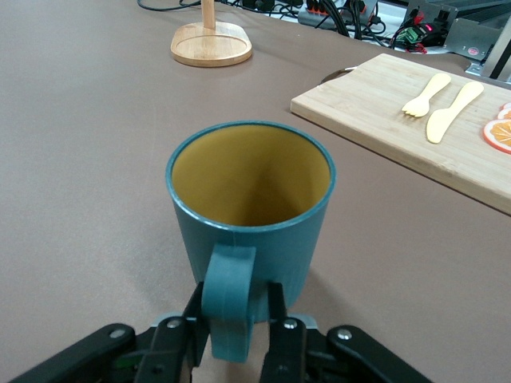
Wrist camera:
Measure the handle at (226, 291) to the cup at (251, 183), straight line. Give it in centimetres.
Somewhere around 9.2 cm.
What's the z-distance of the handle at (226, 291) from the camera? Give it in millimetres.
Its depth is about 121 mm.
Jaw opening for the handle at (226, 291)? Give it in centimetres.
About 1.8 cm across.
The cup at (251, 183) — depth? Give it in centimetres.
It's 20.1 cm away.
